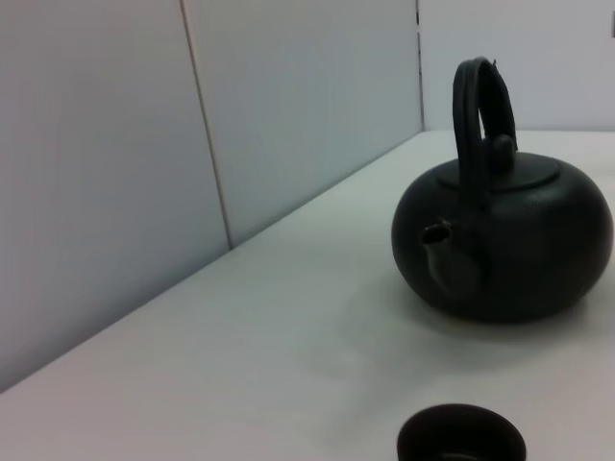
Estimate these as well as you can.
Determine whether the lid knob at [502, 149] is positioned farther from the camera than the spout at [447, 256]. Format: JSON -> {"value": true}
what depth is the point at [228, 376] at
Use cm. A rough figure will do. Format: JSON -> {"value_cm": 36}
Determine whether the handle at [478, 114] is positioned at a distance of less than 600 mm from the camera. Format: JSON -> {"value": true}
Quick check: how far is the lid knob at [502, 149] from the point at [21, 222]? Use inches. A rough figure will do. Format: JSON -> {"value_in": 12}
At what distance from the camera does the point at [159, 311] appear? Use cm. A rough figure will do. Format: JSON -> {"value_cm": 44}
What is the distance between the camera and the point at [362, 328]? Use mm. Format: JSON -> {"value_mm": 381}
